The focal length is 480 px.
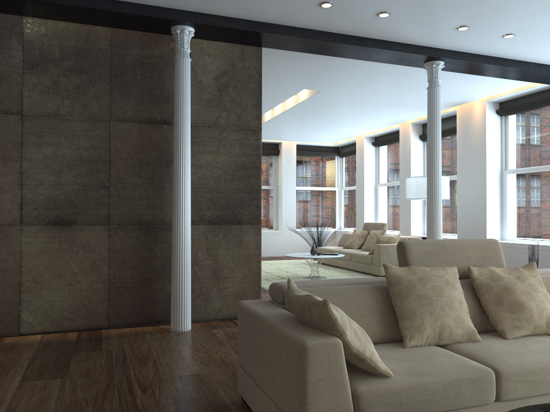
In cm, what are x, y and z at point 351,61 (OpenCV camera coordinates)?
(95, -178, 589)

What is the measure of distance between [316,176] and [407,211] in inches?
148

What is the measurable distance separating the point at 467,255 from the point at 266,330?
153 cm

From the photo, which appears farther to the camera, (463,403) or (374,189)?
(374,189)

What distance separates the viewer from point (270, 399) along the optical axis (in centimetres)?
230

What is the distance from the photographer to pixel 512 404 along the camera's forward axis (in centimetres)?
229

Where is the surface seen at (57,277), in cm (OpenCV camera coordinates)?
(-201, 66, 440)

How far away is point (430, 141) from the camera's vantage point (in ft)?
18.3

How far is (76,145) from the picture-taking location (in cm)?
447

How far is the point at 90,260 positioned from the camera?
4.50m

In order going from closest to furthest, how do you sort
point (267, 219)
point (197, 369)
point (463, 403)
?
point (463, 403) → point (197, 369) → point (267, 219)

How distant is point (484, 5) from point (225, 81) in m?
2.56

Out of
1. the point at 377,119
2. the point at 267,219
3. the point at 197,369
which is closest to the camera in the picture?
the point at 197,369

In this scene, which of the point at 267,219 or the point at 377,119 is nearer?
the point at 377,119

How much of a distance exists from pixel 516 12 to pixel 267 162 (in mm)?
8663

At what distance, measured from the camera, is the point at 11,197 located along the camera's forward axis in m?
4.28

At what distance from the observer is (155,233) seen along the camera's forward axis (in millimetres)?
4713

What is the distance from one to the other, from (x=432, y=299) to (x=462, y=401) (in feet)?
2.00

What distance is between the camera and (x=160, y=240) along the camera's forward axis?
4.73 metres

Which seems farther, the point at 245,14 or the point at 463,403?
the point at 245,14

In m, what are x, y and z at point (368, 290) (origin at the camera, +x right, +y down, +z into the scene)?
(0.54, 0.49, 2.77)

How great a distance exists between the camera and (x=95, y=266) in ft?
14.8

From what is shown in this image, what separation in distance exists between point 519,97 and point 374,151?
4.30 metres
